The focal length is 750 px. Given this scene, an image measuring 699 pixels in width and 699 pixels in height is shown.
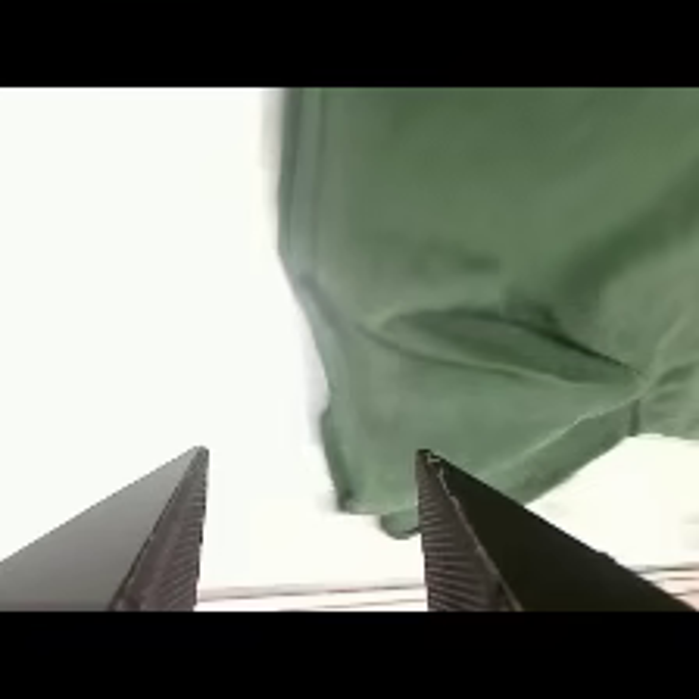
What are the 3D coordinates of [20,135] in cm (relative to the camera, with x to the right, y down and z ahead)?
(-7.0, -5.2, 17.3)

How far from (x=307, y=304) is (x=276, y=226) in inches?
1.31

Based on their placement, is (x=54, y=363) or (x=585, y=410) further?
(x=585, y=410)

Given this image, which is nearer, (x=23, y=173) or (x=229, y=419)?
(x=23, y=173)

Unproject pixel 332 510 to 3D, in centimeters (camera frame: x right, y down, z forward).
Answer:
(0.3, 6.6, 33.1)

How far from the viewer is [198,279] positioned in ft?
0.718

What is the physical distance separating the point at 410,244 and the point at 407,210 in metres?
0.012

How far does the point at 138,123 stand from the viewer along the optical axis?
0.182 m

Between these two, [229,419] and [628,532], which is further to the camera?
[628,532]

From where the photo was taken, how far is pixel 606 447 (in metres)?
0.389

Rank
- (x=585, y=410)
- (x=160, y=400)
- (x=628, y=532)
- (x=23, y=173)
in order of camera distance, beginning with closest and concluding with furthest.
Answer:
(x=23, y=173) < (x=160, y=400) < (x=585, y=410) < (x=628, y=532)

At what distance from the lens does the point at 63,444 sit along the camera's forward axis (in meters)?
0.243

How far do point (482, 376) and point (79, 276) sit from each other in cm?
16.0

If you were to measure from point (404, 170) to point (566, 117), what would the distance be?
56 millimetres

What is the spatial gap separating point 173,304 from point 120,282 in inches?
0.71

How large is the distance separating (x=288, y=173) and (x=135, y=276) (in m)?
0.051

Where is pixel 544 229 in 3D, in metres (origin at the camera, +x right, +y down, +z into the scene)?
(0.077, -0.047, 0.264)

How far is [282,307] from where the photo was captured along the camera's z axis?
23.9 centimetres

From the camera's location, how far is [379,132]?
20.6 cm

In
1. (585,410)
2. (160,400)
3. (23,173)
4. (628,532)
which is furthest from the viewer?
(628,532)

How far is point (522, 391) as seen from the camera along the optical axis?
312 mm

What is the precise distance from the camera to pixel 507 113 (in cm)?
21.9

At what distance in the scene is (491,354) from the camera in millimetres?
287
